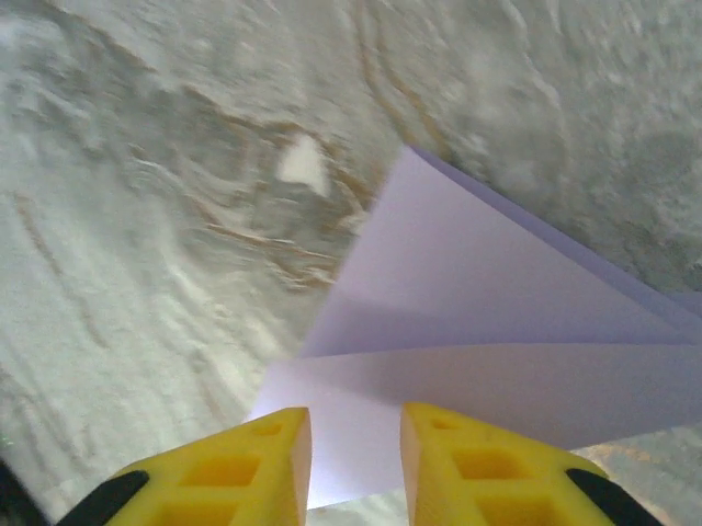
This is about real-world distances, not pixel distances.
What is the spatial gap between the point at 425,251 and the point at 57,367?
0.26 metres

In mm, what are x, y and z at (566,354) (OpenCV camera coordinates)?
(48, 21, 96)

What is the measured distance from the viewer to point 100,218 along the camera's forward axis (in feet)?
0.70

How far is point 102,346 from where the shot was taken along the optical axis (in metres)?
0.23

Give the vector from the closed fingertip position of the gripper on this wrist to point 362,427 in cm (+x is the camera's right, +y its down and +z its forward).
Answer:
(0.2, 1.3, 3.2)

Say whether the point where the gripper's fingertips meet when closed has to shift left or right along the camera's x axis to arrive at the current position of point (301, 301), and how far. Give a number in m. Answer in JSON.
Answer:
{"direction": "left", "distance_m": 0.019}

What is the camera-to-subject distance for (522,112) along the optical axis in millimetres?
106

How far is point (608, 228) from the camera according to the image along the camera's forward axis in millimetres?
99

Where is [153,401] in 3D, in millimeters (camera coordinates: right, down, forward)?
(-99, 69, 211)

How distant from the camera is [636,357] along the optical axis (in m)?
0.09

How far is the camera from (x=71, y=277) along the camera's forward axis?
23.8 cm

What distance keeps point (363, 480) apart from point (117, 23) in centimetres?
20.8

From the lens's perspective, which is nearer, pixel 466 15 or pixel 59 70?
pixel 466 15

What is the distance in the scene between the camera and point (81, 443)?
0.853ft

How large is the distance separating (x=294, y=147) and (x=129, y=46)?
102mm

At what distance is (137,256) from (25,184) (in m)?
0.12

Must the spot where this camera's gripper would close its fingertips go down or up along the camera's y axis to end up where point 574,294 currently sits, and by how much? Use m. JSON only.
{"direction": "up", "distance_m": 0.028}

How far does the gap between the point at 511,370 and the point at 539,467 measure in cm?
4.1

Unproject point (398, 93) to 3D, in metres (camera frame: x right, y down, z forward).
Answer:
(0.013, -0.049, 0.122)

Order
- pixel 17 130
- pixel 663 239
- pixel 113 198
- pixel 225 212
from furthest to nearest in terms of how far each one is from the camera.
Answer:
pixel 17 130 > pixel 113 198 > pixel 225 212 > pixel 663 239

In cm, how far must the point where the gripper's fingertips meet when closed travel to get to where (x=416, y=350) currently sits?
3.1

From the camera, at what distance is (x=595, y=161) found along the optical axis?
99mm

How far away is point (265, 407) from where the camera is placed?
15.6 cm

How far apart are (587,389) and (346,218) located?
0.265 ft

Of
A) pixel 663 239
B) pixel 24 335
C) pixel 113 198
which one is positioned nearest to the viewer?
pixel 663 239

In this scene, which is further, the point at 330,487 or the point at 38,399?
the point at 38,399

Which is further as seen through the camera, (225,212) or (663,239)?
(225,212)
